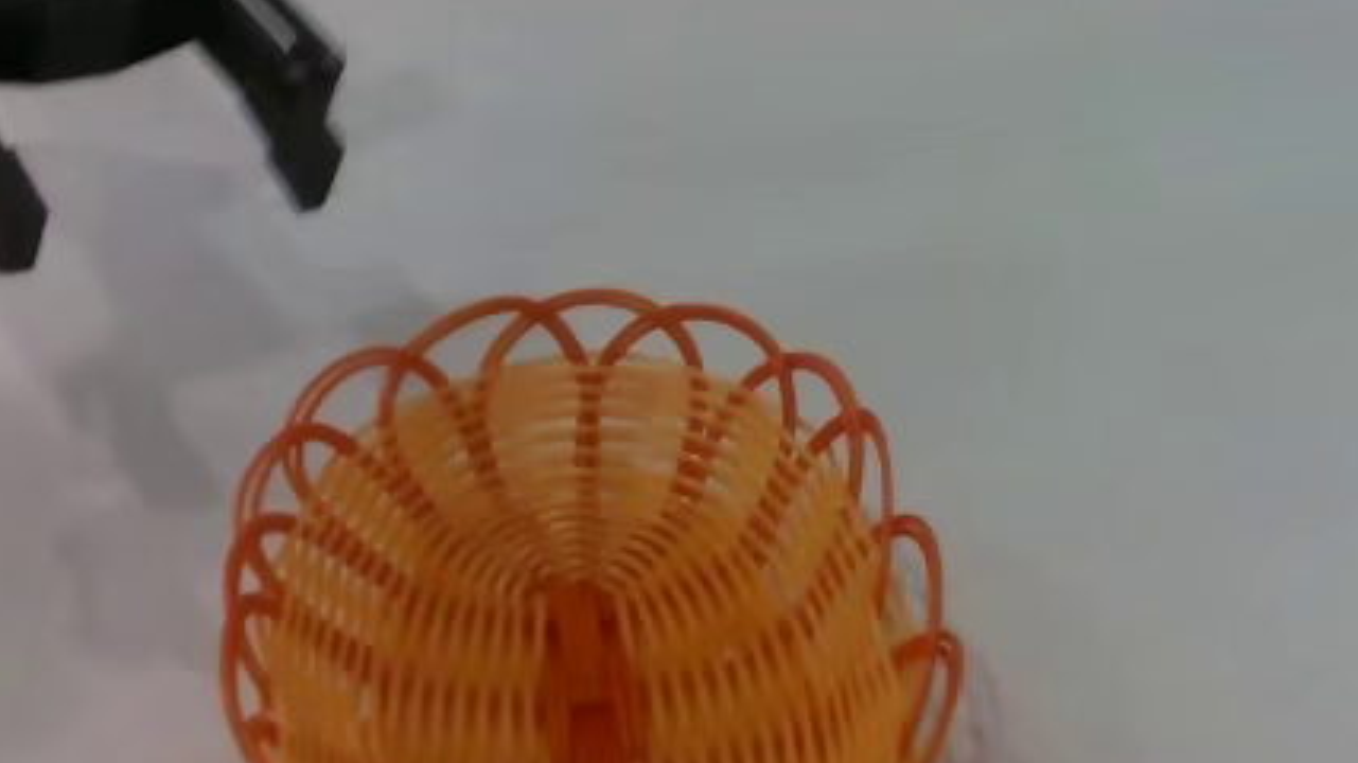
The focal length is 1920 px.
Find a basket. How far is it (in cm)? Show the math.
Position in the image: (580, 640)
Edges: (227, 607), (939, 607)
Apparent size = 939 - 227 = 712 px
Physical size: about 14.1 cm
Distance = focal length * physical size / apparent size = 1920 * 14.1 / 712 = 38.0 cm
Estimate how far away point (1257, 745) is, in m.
0.36
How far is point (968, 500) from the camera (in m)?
0.43
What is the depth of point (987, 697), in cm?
37.2
